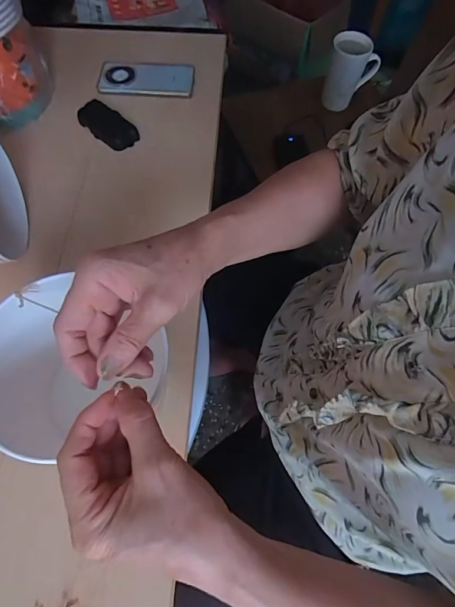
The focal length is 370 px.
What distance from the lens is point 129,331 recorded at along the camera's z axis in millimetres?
250

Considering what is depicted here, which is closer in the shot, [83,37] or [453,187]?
[453,187]

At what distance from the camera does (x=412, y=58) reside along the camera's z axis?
35.81 inches

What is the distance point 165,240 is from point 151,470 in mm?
149

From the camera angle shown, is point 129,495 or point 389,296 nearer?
point 129,495

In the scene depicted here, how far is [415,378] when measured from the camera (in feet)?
0.808

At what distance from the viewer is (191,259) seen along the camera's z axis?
0.262 meters

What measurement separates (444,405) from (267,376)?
0.270 m

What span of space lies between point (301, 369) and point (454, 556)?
217 mm

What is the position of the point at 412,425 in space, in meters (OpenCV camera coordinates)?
(0.115, 0.076, 0.233)

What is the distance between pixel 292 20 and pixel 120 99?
1.100 meters

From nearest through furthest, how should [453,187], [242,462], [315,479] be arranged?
[453,187]
[315,479]
[242,462]

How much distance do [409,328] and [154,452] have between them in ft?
0.613

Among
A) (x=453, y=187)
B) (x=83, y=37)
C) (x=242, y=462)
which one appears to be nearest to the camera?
(x=453, y=187)

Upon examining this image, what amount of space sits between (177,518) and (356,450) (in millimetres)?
145

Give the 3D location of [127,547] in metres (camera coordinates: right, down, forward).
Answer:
(-0.056, 0.137, 0.210)

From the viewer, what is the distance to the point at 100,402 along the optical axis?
9.73 inches

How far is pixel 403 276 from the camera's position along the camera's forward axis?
267 millimetres

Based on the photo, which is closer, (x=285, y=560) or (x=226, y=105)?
(x=285, y=560)

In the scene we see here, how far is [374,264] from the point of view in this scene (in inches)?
11.63

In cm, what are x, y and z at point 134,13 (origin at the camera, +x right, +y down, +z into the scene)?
(-26.0, -81.2, 104.5)

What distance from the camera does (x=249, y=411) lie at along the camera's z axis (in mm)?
1083

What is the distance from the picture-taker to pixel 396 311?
0.268m
